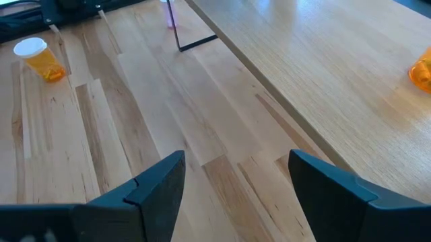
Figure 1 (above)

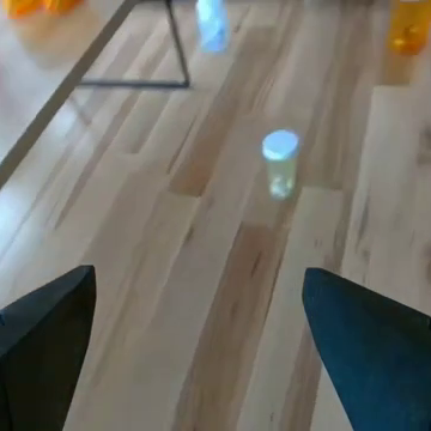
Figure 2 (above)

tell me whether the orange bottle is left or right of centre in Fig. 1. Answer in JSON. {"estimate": "left"}
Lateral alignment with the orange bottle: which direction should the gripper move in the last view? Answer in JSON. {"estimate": "right"}
